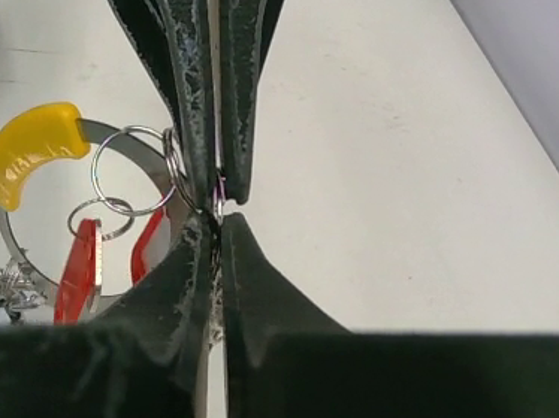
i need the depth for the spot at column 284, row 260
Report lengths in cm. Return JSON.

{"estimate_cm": 52.2}

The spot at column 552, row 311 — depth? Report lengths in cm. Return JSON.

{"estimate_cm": 62.7}

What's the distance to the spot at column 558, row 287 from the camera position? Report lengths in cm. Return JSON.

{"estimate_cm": 65.1}

